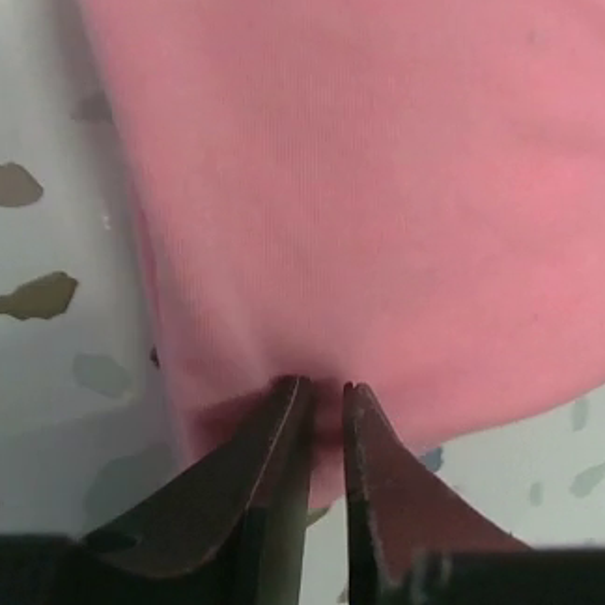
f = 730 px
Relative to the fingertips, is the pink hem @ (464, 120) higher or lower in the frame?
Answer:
higher
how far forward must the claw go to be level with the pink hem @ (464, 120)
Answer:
about 4.5 cm
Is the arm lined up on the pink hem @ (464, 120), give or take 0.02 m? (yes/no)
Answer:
no
